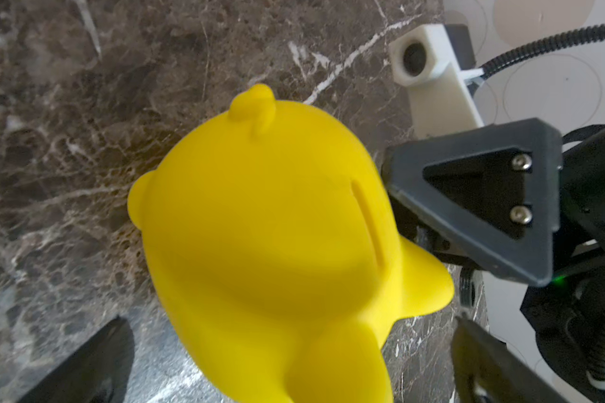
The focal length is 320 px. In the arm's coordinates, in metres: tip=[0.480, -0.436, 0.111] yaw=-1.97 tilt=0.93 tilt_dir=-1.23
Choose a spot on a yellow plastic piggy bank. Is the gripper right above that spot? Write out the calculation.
Yellow plastic piggy bank: at (287, 271)
Where the gripper would land: (291, 336)
Offset right in the picture ≈ -0.002 m
Offset up in the picture ≈ 0.019 m
Picture right, in the arm's axes = (cos(yaw), sin(yaw)) = (cos(-1.97), sin(-1.97)) = (-0.389, -0.921)
Picture up, in the arm's axes = (-sin(yaw), cos(yaw)) = (0.921, -0.389)
Move = offset right × picture right + offset up × picture up = -0.002 × (-0.389, -0.921) + 0.019 × (0.921, -0.389) = (0.018, -0.006) m
Goal = tip + move = (0.480, -0.436) + (0.018, -0.006) = (0.498, -0.442) m
Distance to move = √(0.018² + (-0.006)²) = 0.019 m
Lined up (within 0.02 m)? 0.019 < 0.02, so yes
